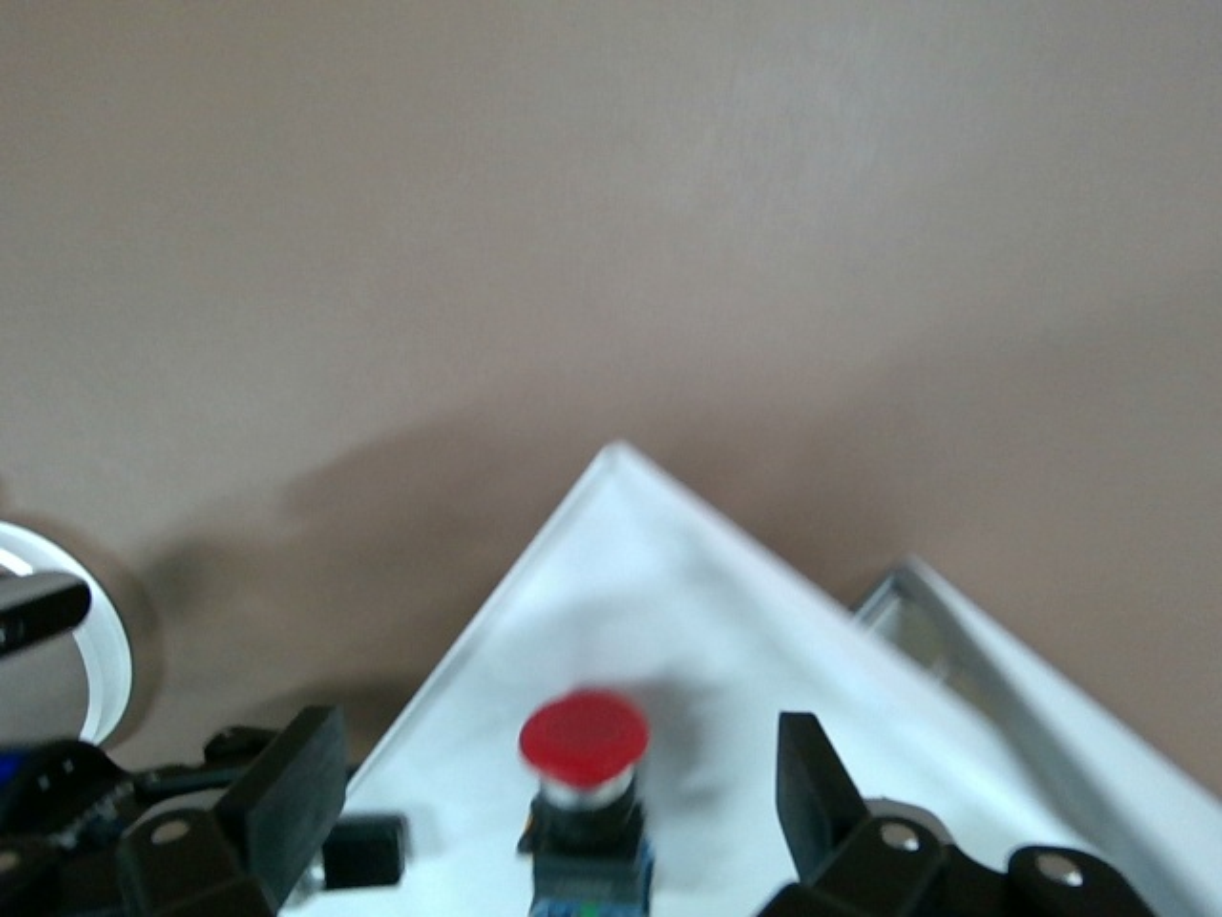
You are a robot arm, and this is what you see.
camera depth of the red-capped button near (x=583, y=736): 8.6 inches
width across the red-capped button near (x=583, y=736): 1.3 inches
